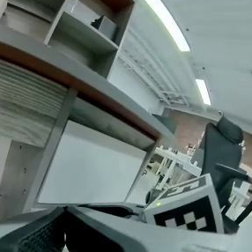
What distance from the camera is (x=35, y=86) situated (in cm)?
10.6

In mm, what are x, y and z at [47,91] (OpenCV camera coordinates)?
(-76, -37, 116)

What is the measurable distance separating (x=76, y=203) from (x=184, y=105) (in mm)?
5725

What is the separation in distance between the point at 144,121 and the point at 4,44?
0.158m

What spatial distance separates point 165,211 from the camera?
11.3cm

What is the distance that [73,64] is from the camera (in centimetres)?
9.0

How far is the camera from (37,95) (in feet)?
0.360

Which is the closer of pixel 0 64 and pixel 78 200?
pixel 0 64

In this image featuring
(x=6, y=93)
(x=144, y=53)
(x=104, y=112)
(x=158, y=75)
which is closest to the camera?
(x=6, y=93)

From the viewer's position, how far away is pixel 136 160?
0.269 m

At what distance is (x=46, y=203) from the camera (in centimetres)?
14.3

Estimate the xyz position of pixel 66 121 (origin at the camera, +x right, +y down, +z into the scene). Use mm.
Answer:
(-67, -7, 143)

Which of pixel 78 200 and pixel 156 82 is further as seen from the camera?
pixel 156 82

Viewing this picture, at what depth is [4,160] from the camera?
0.327 meters

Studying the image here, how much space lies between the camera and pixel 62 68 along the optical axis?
0.085 meters

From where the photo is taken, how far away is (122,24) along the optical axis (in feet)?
1.805

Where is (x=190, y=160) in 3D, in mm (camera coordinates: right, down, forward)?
(1043, 511, 2171)

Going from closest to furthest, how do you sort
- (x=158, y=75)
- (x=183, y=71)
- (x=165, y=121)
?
(x=165, y=121)
(x=183, y=71)
(x=158, y=75)

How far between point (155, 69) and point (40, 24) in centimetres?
389.5

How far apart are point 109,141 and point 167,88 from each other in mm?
4924

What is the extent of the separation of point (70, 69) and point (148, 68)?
424.1 cm

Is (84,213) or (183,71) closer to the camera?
(84,213)

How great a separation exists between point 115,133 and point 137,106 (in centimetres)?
7.6
